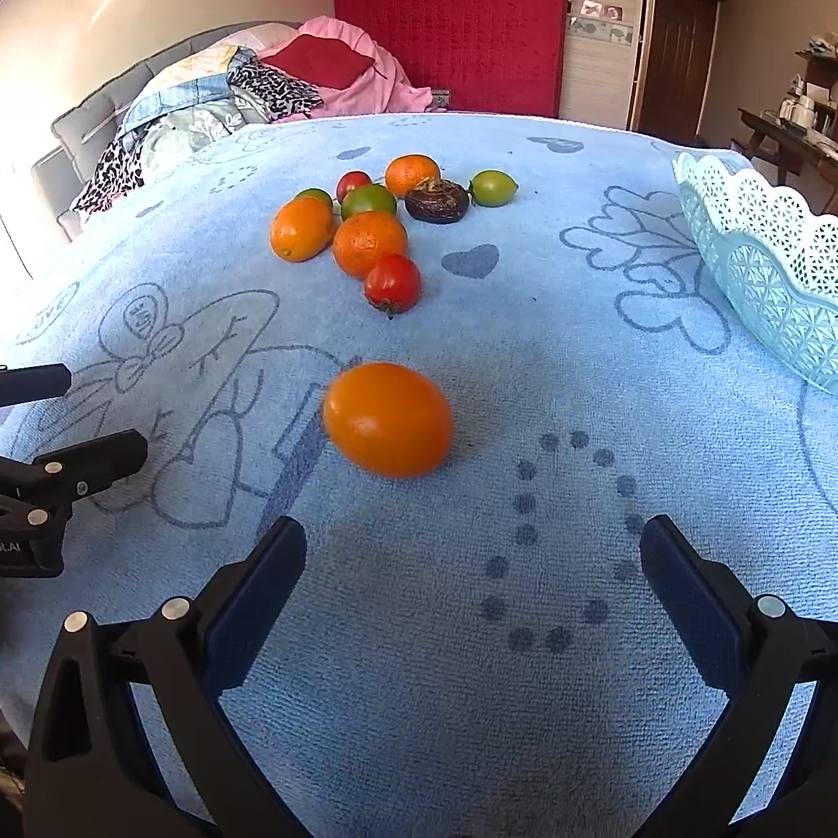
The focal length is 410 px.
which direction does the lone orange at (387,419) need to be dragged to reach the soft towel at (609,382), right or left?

right

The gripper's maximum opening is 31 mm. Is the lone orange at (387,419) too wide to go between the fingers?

yes

